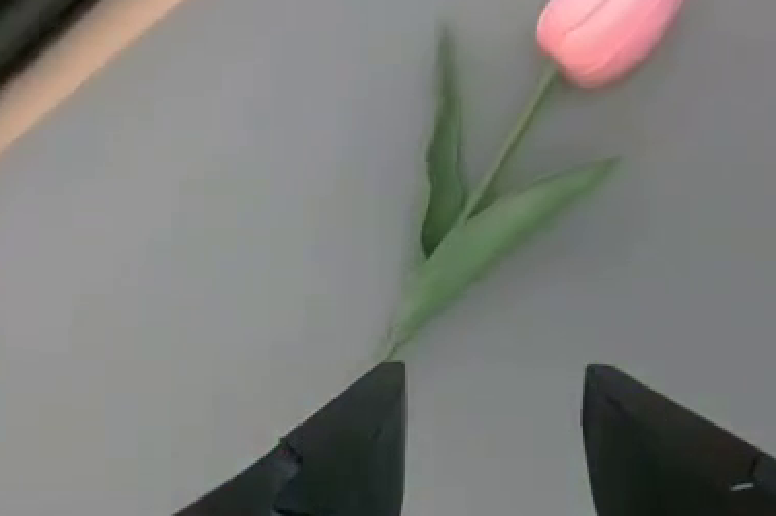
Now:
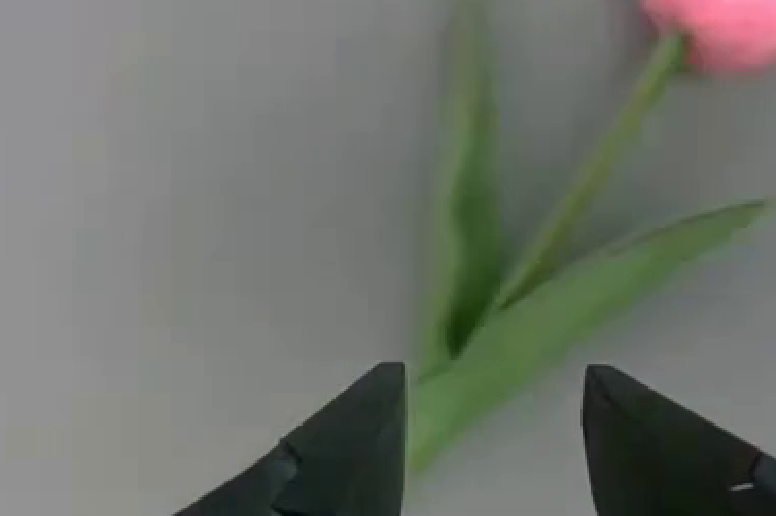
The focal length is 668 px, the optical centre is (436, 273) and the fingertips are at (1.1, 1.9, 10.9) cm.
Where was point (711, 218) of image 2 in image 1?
[584, 169]
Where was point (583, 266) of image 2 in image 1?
[503, 202]
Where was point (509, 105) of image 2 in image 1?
[465, 103]
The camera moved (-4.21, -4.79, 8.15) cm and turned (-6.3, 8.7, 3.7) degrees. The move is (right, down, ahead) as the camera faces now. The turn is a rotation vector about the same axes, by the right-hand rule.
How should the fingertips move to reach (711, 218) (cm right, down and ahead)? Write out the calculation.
In image 1: (584, 169)
Lens distortion: small
Without the rotation = (584, 169) rotated by (6.3, -8.7, -3.7) degrees = (473, 89)
Shift in x = 473 - 711 = -238 px
Pixels from centre = 473 - 436 = 37 px
Depth = (focal length × move right - pixels from centre × move ahead) / shift = (668 × (-4.21) - 37 × 8.15) / (-238) = (-2812.28 - 301.55) / (-238) = -3113.83 / (-238) = 13.1 cm
Right of the camera = (x - centre x) × depth / focal length = (711 - 436) × 13.1 / 668 = 5.4 cm
Down from the camera = (y - centre y) × depth / focal length = (218 - 273) × 13.1 / 668 = -1.1 cm
Offset = (right, down, depth) - fingertips = (5.4, -1.1, 13.1) - (1.1, 1.9, 10.9) = (4.3, -3.0, 2.2) cm
Would closing now pinch that exact spot? no
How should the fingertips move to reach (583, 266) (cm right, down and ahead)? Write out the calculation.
In image 1: (503, 202)
Lens distortion: small
Without the rotation = (503, 202) rotated by (6.3, -8.7, -3.7) degrees = (394, 126)
Shift in x = 394 - 583 = -189 px
Pixels from centre = 394 - 436 = -42 px
Depth = (focal length × move right - pixels from centre × move ahead) / shift = (668 × (-4.21) - (-42) × 8.15) / (-189) = (-2812.28 - (-342.3)) / (-189) = -2469.98 / (-189) = 13.1 cm
Right of the camera = (x - centre x) × depth / focal length = (583 - 436) × 13.1 / 668 = 2.9 cm
Down from the camera = (y - centre y) × depth / focal length = (266 - 273) × 13.1 / 668 = -0.1 cm
Offset = (right, down, depth) - fingertips = (2.9, -0.1, 13.1) - (1.1, 1.9, 10.9) = (1.8, -2.0, 2.2) cm
Would closing now pinch that exact spot? no
